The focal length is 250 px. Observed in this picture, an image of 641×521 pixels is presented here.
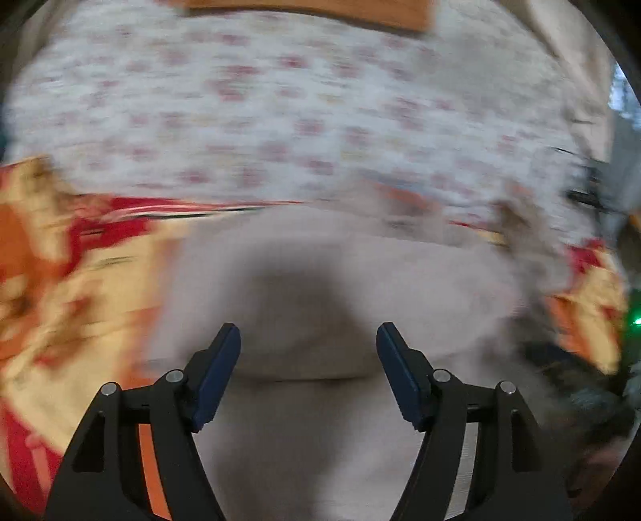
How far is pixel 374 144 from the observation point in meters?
0.304

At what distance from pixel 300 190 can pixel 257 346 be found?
0.220 m

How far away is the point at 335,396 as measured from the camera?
0.531 ft

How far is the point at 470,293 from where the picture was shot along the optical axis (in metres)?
0.252

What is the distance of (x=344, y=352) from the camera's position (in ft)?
0.615

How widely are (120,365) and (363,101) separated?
420 millimetres

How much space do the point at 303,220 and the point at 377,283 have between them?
112mm

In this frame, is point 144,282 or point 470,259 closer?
point 144,282

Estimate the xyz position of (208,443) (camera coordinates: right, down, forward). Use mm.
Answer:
(-66, 119, 119)

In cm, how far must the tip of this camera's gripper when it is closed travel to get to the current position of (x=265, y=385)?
6.6

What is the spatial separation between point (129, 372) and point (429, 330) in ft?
0.908

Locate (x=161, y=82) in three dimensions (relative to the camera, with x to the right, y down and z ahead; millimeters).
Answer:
(-221, -269, 245)

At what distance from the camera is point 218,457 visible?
4.50 inches

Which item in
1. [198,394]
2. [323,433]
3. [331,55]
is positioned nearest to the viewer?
[198,394]

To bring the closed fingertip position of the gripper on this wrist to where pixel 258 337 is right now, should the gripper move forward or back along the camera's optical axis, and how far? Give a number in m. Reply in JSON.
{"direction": "forward", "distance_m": 0.051}

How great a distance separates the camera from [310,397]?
15.9 cm

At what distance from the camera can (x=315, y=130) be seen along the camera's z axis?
11.51 inches

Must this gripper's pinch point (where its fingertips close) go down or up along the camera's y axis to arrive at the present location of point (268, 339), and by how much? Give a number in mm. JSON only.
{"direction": "down", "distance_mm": 25}

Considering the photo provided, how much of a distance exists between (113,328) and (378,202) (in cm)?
33.3

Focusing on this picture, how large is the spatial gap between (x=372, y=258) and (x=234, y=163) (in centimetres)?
21.4

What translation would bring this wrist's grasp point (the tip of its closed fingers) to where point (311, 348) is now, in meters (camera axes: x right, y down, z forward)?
(0.002, 0.033, 0.056)

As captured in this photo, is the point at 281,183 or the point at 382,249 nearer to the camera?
the point at 382,249

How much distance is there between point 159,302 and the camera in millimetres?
203

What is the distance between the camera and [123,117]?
0.248 meters

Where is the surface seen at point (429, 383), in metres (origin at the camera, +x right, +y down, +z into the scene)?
(0.041, 0.041, 0.069)

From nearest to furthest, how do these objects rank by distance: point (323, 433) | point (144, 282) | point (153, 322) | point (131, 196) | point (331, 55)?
point (323, 433) → point (153, 322) → point (144, 282) → point (331, 55) → point (131, 196)

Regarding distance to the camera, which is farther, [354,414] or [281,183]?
[281,183]
